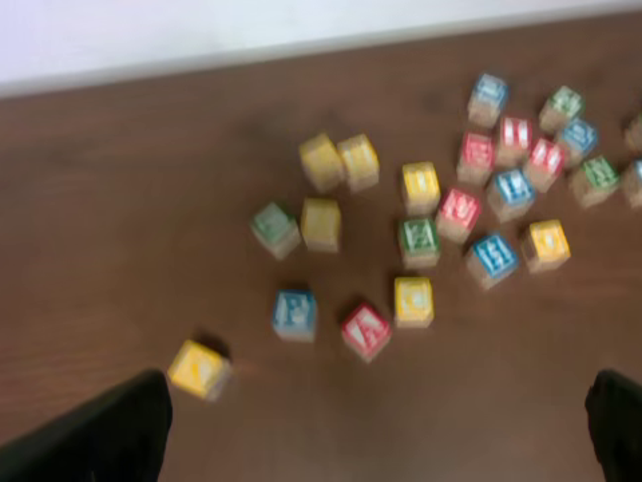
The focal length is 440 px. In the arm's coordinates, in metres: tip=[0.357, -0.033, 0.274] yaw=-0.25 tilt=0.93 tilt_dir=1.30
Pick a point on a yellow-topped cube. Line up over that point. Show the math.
Yellow-topped cube: at (323, 216)
Going straight down, the gripper lands at: (362, 444)
Gap right in the image: about -0.039 m
Gap up in the image: about 0.184 m
Image right, in the arm's axes = (cos(yaw), sin(yaw)) = (cos(-0.25), sin(-0.25)) = (0.969, -0.247)
Image up, in the arm's axes = (-sin(yaw), cos(yaw)) = (0.247, 0.969)
Move = gap right * image right + gap up * image up = -0.039 * (0.969, -0.247) + 0.184 * (0.247, 0.969) = (0.008, 0.188) m
New position = tip + move = (0.357, -0.033) + (0.008, 0.188) = (0.365, 0.155) m
Length of the move = sqrt(0.008^2 + 0.188^2) = 0.188 m
Lined up before the move (within 0.02 m)? 0.188 >= 0.02, so no
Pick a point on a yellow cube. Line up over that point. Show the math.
Yellow cube: at (415, 300)
Going straight down, the gripper lands at: (362, 444)
Gap right in the image: about 0.042 m
Gap up in the image: about 0.108 m
Image right, in the arm's axes = (cos(yaw), sin(yaw)) = (cos(-0.25), sin(-0.25)) = (0.969, -0.247)
Image up, in the arm's axes = (-sin(yaw), cos(yaw)) = (0.247, 0.969)
Move = gap right * image right + gap up * image up = 0.042 * (0.969, -0.247) + 0.108 * (0.247, 0.969) = (0.067, 0.094) m
New position = tip + move = (0.357, -0.033) + (0.067, 0.094) = (0.424, 0.061) m
Length of the move = sqrt(0.067^2 + 0.094^2) = 0.115 m
Lined up before the move (within 0.02 m)? 0.115 >= 0.02, so no
